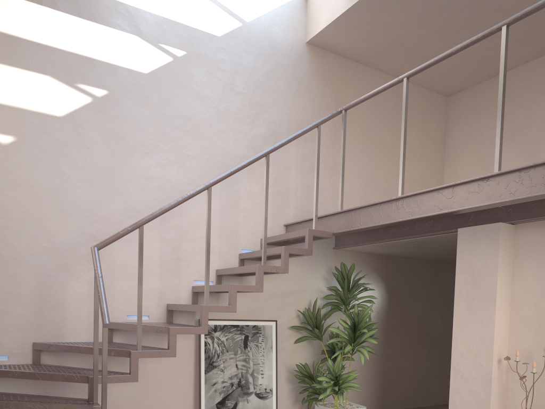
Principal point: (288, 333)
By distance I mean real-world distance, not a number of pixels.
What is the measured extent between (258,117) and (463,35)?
92.4 inches

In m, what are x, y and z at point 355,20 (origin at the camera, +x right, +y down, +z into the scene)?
(0.68, -3.19, 4.92)

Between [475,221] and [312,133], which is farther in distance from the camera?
[312,133]

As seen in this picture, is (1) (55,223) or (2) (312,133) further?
(2) (312,133)

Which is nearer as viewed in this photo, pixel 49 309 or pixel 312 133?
pixel 49 309

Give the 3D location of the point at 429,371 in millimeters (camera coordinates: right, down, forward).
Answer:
(1965, 539, 6754)

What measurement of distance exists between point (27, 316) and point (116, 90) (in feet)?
7.11

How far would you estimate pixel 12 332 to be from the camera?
4.04 metres

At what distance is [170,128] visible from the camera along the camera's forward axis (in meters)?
4.63

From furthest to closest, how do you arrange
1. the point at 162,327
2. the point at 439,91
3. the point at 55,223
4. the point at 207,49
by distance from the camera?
the point at 439,91 > the point at 207,49 > the point at 55,223 > the point at 162,327

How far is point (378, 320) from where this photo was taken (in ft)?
20.3

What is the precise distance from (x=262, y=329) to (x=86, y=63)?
2.91m

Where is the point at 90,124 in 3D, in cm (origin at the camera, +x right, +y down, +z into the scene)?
(-175, -184, 426)

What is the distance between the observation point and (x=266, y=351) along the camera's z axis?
204 inches

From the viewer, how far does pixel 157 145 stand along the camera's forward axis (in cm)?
457

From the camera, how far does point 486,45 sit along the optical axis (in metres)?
5.29

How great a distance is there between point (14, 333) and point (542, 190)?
4082 millimetres

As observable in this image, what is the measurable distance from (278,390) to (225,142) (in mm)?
2691

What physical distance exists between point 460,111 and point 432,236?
295 cm

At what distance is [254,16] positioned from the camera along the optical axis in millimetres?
5015

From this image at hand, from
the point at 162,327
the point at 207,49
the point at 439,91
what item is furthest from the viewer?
the point at 439,91

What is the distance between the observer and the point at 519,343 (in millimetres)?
3771

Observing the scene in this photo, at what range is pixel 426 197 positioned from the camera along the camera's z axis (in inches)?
144
